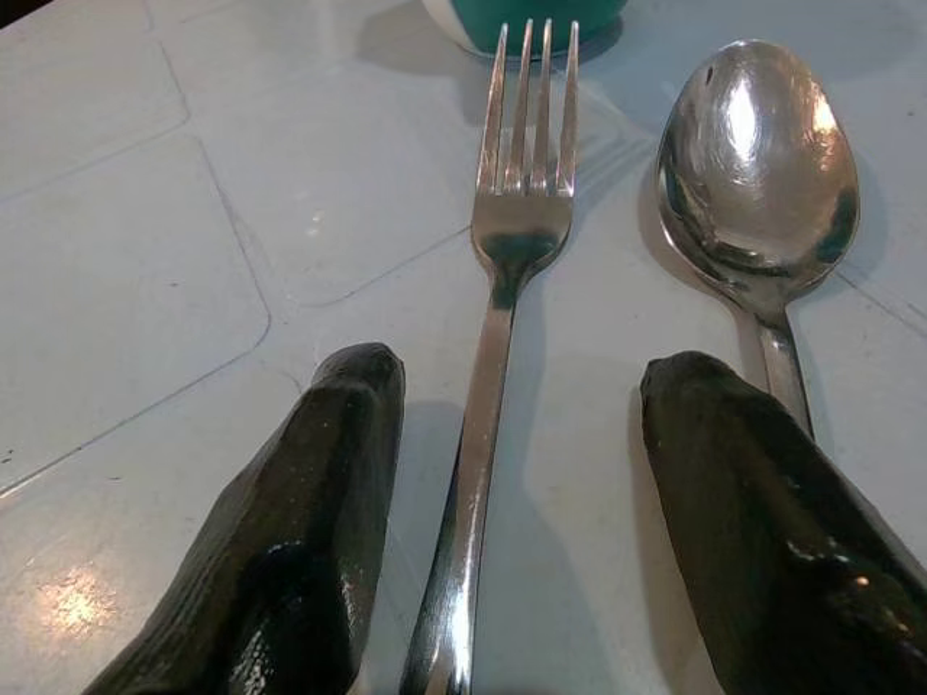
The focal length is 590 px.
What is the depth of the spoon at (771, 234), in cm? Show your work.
Real span ≈ 3.6 cm
Edges: (659, 210), (845, 250)
Span in pixels = √((845 − 659)² + (250 − 210)²) = 190 px
Distance from the camera = focal length × real span / span in pixels = 590 × 3.6 / 190 = 11.2 cm
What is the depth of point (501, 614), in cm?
8.5
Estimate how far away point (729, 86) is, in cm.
12.4
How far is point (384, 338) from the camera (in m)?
0.119
